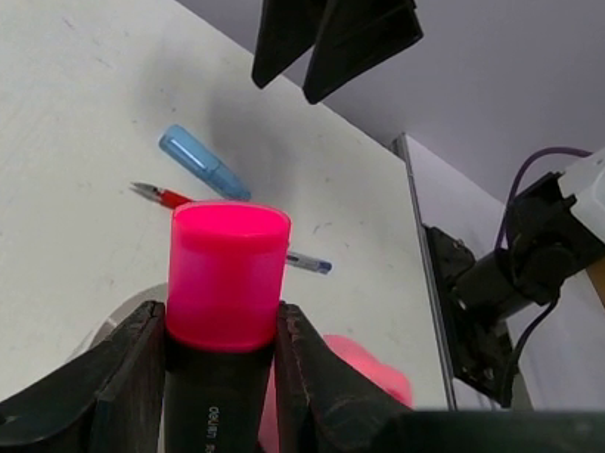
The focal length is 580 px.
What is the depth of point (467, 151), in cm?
80.3
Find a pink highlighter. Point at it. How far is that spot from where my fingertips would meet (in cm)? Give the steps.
Where the fingertips would meet: pixel (220, 317), depth ≈ 14.9 cm
Pink highlighter: pixel (227, 245), depth ≈ 12.3 cm
Forward = object depth − fingertip depth = 12.3 − 14.9 = -2.6 cm
Right of the fingertips ≈ 0.3 cm
Down from the fingertips ≈ -1.8 cm
Distance = √(forward² + right² + down²) = √((-2.6)² + 0.3² + (-1.8)²) = 3.2 cm
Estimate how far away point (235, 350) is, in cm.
13.3
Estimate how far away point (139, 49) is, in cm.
52.1
